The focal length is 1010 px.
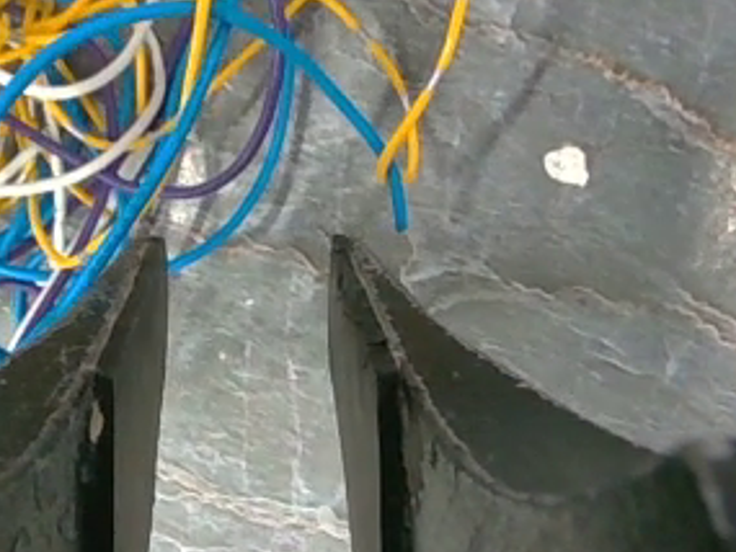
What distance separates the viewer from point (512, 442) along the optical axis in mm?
82

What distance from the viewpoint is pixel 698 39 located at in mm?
154

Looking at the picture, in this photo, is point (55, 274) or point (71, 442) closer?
point (71, 442)

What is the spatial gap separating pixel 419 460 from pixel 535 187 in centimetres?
8.7

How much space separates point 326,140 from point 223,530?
0.08 meters

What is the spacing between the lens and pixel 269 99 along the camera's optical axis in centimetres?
17.0

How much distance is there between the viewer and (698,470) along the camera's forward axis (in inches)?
1.68

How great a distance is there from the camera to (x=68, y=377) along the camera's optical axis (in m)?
0.10

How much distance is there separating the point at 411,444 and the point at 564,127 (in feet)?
0.28

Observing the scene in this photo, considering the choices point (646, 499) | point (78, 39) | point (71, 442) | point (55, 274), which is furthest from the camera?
point (55, 274)

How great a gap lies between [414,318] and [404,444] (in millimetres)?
23

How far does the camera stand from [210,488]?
0.19 m

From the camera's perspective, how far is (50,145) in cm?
16.9

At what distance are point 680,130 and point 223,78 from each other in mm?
75

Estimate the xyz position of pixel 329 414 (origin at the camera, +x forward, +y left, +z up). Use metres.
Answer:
(0.183, 0.007, -0.024)

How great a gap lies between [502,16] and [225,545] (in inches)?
4.28

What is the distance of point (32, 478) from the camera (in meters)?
0.07

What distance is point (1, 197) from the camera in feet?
0.54

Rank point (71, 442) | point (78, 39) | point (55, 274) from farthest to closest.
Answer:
point (55, 274) → point (78, 39) → point (71, 442)

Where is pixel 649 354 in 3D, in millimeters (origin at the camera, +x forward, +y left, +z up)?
(167, -44, -12)

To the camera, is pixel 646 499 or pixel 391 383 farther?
pixel 391 383

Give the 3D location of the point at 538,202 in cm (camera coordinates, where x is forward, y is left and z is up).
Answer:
(16.6, -2.7, 1.2)

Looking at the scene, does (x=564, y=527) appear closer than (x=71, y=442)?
Yes
